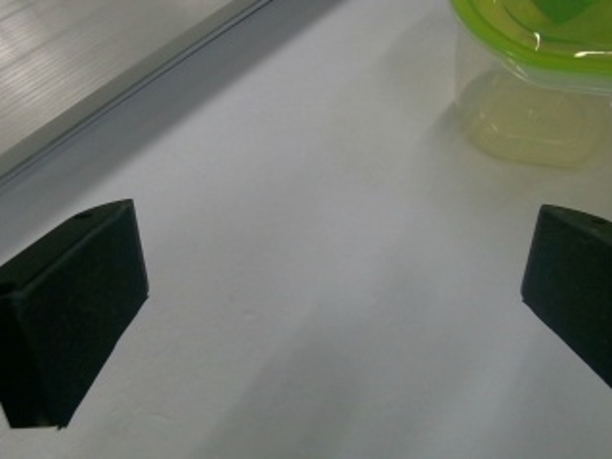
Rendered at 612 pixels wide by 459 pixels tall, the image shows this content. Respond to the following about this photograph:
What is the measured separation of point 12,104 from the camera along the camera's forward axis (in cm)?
21.9

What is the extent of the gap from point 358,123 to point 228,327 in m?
0.120

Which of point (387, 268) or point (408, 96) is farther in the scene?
point (408, 96)

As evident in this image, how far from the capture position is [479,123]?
20.5cm

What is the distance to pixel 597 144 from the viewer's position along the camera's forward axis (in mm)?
193

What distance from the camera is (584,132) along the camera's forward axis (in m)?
0.197

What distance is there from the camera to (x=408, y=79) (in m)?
0.226

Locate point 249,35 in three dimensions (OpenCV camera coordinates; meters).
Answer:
(-0.036, -0.122, 0.261)

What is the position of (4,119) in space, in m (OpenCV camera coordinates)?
(-0.155, -0.057, 0.212)

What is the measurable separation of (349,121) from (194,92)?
90mm

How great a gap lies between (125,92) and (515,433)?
24.2cm

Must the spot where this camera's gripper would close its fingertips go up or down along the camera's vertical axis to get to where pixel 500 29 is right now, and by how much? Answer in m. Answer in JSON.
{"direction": "up", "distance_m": 0.072}

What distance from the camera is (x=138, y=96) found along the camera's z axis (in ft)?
0.774

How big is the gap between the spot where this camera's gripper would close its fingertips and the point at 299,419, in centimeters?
6.8

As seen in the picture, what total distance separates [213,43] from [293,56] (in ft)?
0.178

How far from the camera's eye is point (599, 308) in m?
0.076

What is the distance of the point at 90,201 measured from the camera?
195 millimetres

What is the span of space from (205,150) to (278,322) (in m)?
0.099

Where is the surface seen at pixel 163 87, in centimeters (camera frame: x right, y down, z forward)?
(-8.2, -8.2, 23.8)

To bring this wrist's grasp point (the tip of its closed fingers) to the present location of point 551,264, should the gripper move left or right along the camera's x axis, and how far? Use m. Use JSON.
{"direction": "right", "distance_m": 0.042}

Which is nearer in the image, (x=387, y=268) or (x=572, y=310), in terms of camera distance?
(x=572, y=310)

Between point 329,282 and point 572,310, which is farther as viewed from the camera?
point 329,282

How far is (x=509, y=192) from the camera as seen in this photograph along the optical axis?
7.14 inches

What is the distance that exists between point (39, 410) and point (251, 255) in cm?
11.0

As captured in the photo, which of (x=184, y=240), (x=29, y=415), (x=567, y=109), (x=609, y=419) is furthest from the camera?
(x=567, y=109)

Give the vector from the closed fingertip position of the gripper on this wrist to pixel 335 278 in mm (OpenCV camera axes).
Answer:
(2, 17, 53)

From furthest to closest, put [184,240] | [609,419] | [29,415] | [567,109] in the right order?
[567,109] → [184,240] → [609,419] → [29,415]
